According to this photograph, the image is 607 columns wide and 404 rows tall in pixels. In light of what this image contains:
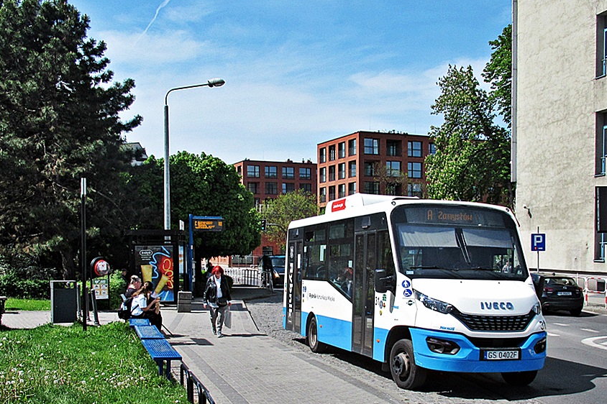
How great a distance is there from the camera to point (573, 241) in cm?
3717

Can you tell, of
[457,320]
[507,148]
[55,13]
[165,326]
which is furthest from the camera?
[507,148]

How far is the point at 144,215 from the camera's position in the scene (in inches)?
1255

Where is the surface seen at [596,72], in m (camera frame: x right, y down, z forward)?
(14.41, -6.38, 36.30)

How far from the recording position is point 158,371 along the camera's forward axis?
32.4ft

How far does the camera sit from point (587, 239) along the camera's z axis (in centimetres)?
3617

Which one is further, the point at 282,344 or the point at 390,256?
the point at 282,344

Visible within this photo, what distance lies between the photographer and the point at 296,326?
15888 millimetres

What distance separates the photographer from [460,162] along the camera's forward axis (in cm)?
4656

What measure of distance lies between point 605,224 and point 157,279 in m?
16.9

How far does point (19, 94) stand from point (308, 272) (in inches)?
740

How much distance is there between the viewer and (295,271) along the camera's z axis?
1620cm

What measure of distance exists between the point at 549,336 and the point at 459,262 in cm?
839

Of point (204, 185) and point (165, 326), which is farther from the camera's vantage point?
point (204, 185)

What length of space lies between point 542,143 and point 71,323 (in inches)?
1169

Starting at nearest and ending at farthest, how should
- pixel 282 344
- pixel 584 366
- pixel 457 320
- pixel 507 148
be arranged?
pixel 457 320 < pixel 584 366 < pixel 282 344 < pixel 507 148

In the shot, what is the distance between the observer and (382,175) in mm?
77995

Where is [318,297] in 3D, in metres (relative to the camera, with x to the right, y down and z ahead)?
(0.29, 1.87, 14.35)

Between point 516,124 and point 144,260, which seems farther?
point 516,124

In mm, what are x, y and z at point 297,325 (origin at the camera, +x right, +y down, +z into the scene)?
(-131, 2646, 15841)

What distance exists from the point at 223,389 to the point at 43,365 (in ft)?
7.72

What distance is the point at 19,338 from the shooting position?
1271 cm

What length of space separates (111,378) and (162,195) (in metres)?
34.1
